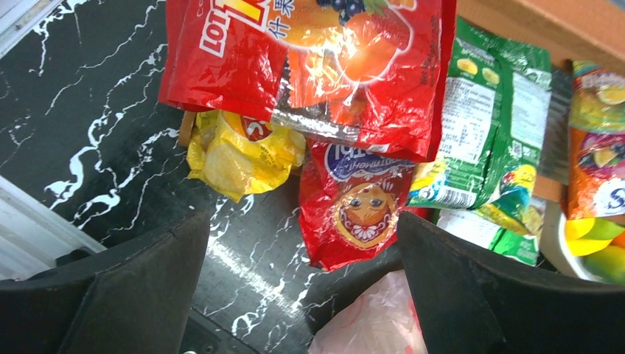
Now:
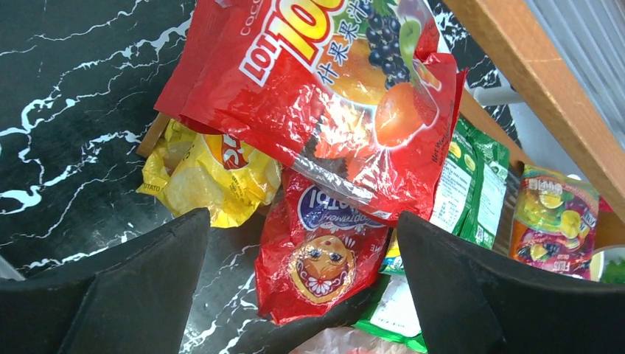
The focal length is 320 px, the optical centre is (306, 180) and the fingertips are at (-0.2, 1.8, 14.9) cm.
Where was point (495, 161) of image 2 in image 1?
[532, 67]
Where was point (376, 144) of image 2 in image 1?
[350, 82]
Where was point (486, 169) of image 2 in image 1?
[516, 79]
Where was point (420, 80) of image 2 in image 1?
[388, 4]
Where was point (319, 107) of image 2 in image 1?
[279, 61]
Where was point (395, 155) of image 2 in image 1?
[374, 88]
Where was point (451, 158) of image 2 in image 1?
[464, 77]
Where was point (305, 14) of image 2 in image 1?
out of view
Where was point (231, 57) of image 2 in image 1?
[192, 39]
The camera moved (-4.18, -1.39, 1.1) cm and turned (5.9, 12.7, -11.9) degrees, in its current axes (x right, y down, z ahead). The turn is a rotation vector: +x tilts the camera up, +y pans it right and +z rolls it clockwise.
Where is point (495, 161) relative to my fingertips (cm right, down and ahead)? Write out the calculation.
In image 1: (532, 67)
Lens distortion: small
Corrected for the turn = (532, 67) rotated by (-5.9, -12.7, 11.9) degrees = (448, 149)
Parallax in x = 448 - 495 = -47 px
Pixels from centre = 448 - 306 = 142 px
Depth = (focal length * move right - pixels from centre * move ahead) / parallax = (320 * (-4.18) - 142 * 1.1) / (-47) = (-1337.6 - 156.2) / (-47) = -1493.8 / (-47) = 31.8 cm
Right of the camera: about 19.0 cm
Down from the camera: about -1.8 cm
Offset = (right, down, depth) - fingertips = (19.0, -1.8, 31.8) - (-0.2, 1.8, 14.9) = (19.2, -3.6, 16.9) cm
Would the fingertips close on that exact spot? no
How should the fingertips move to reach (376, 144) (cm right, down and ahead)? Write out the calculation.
In image 1: (350, 82)
Lens distortion: small
Corrected for the turn = (350, 82) rotated by (-5.9, -12.7, 11.9) degrees = (294, 121)
Parallax in x = 294 - 376 = -82 px
Pixels from centre = 294 - 306 = -12 px
Depth = (focal length * move right - pixels from centre * move ahead) / parallax = (320 * (-4.18) - (-12) * 1.1) / (-82) = (-1337.6 - (-13.2)) / (-82) = -1324.4 / (-82) = 16.2 cm
Right of the camera = (x - centre x) * depth / focal length = (376 - 306) * 16.2 / 320 = 3.5 cm
Down from the camera = (y - centre y) * depth / focal length = (144 - 180) * 16.2 / 320 = -1.8 cm
Offset = (right, down, depth) - fingertips = (3.5, -1.8, 16.2) - (-0.2, 1.8, 14.9) = (3.7, -3.6, 1.3) cm
Would the fingertips close on that exact spot? no
